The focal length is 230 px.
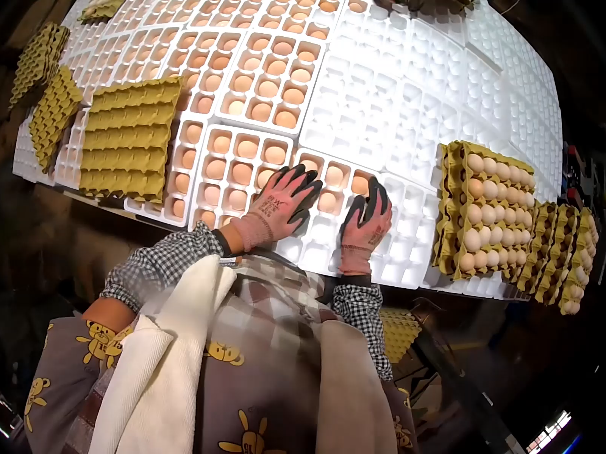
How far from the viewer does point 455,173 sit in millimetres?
406

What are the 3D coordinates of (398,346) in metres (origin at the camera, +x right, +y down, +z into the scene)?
(0.557, 0.684, 1.123)

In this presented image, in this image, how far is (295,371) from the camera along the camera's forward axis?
16.9 cm

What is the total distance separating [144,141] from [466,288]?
2.939ft

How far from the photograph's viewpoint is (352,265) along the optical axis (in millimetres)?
395

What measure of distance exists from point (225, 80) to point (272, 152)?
19.4 centimetres

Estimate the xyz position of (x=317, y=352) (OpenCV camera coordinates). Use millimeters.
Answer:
(14, 115, 190)

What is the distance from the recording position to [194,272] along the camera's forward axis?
202mm

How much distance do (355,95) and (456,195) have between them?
32.3 cm

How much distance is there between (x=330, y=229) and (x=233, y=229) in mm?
228

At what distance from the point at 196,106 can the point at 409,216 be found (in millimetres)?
563

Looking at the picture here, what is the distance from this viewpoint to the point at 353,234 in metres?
0.387

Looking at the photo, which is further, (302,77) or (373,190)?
(302,77)

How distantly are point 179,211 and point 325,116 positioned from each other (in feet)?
1.300

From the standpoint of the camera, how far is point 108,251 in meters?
1.149

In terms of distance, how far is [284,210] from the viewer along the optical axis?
1.280ft

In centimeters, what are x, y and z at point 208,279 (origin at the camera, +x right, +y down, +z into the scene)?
(-8.4, 4.8, 19.3)

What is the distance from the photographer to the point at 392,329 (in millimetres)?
1085

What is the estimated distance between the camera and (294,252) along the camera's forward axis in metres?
0.522
